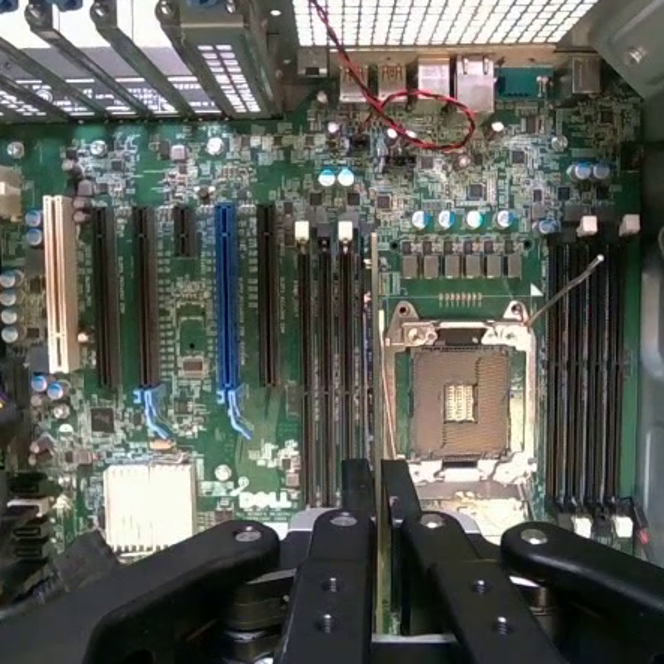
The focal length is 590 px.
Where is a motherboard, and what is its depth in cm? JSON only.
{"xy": [251, 305], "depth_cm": 29.9}
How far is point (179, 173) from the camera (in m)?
0.295
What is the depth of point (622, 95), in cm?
29.1
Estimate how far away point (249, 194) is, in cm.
29.6
